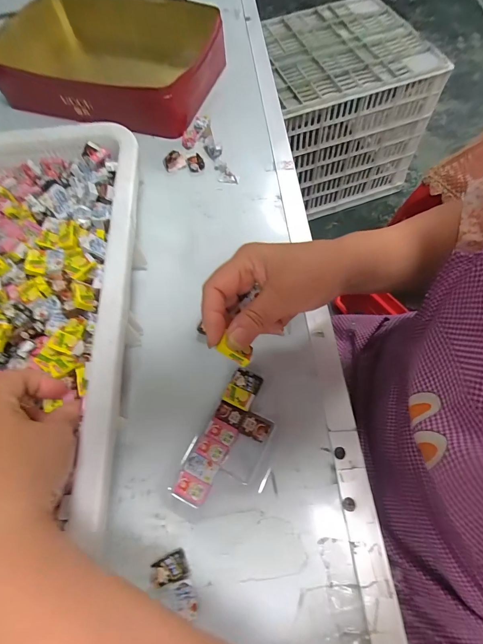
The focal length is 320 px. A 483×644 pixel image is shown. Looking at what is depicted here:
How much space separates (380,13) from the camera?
111.3cm

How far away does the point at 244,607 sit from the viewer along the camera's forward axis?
0.223m

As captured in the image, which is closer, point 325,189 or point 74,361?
point 74,361

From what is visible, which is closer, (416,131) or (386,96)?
(386,96)

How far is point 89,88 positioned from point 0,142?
0.136 meters

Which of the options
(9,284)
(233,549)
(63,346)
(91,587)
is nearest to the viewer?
(91,587)

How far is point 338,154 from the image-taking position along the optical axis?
41.45 inches

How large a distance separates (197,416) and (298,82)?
1043 millimetres

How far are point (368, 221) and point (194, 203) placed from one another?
3.419 feet

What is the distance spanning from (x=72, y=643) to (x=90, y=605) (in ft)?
0.042

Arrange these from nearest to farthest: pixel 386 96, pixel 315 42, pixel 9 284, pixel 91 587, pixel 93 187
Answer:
pixel 91 587
pixel 9 284
pixel 93 187
pixel 386 96
pixel 315 42

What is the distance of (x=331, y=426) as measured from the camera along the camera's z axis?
27.7 cm

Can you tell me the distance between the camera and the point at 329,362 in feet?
0.989

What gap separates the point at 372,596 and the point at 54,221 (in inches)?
16.99

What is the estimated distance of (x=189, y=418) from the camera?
28.8cm

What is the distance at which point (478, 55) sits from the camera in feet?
5.897

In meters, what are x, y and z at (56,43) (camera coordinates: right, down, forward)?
(-0.295, -0.444, 0.537)

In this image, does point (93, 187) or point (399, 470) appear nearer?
point (399, 470)

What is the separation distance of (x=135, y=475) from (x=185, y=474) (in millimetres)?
46

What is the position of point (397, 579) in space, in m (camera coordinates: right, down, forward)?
(0.136, 0.224, 0.266)

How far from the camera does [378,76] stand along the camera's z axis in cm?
94.2

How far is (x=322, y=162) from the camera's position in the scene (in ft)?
3.486

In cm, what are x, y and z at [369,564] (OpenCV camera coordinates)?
(9.6, 18.2, 23.0)
